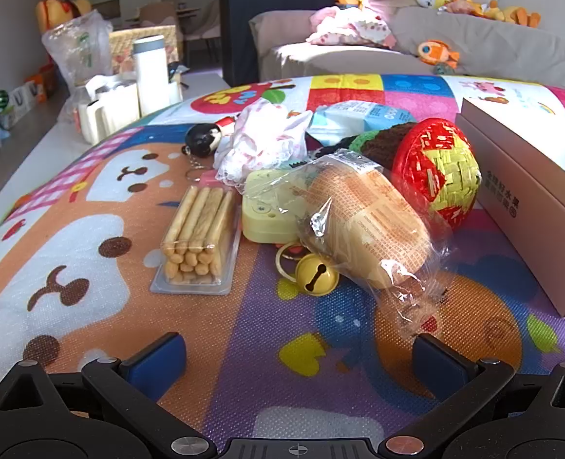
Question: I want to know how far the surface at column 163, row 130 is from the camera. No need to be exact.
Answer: The depth is 0.40 m.

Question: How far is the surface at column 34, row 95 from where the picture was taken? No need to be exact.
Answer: 3.17 m from the camera.

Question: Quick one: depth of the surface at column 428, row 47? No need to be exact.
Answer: The camera is 1.37 m from the surface at column 428, row 47.

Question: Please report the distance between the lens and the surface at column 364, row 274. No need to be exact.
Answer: Estimated at 0.16 m.

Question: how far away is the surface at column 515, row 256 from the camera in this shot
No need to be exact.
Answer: The surface at column 515, row 256 sits about 0.20 m away.

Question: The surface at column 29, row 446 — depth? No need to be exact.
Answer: Depth: 0.05 m.

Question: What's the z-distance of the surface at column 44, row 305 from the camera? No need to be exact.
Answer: 0.17 m, roughly.

